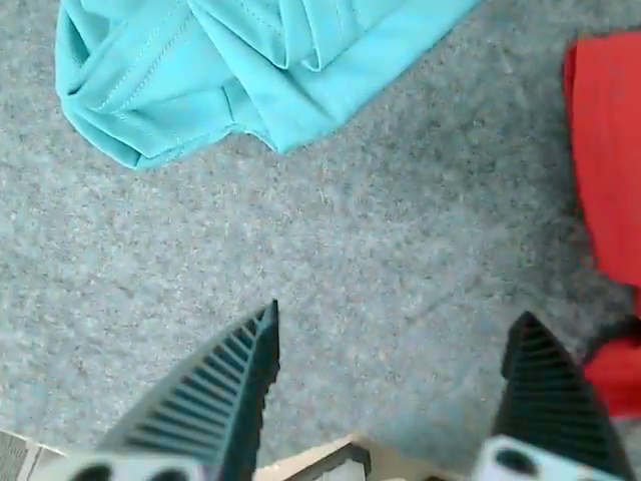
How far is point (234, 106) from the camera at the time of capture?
0.570ft

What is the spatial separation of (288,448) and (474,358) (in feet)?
0.372

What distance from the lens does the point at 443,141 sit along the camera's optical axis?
186mm

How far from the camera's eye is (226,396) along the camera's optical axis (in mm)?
92

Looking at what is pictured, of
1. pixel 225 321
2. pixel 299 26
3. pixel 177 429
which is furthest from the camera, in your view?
pixel 225 321

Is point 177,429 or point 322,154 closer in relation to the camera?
point 177,429

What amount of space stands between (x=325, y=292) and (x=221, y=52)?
11.2 cm

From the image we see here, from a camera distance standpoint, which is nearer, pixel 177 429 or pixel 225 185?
pixel 177 429

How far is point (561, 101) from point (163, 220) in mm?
170

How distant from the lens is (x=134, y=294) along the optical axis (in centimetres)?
21.8

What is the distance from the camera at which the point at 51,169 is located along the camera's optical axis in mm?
191

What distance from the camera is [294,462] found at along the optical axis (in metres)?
0.240

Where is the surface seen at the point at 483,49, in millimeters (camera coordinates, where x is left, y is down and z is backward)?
(-64, -69, -170)

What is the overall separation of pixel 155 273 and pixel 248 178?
65mm

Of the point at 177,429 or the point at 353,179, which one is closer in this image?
the point at 177,429

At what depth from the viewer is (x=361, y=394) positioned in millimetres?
239

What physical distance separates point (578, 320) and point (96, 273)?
23.3 cm

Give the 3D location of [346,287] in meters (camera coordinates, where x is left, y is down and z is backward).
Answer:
(-0.016, 0.024, -0.213)

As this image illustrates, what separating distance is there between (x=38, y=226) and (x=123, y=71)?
8.3cm

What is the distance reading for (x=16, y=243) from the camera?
0.673ft

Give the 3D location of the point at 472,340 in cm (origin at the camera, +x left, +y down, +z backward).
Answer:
(-8.0, 5.2, -22.7)

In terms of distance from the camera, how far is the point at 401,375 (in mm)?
235

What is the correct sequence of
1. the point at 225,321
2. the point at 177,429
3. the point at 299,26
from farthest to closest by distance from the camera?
1. the point at 225,321
2. the point at 299,26
3. the point at 177,429
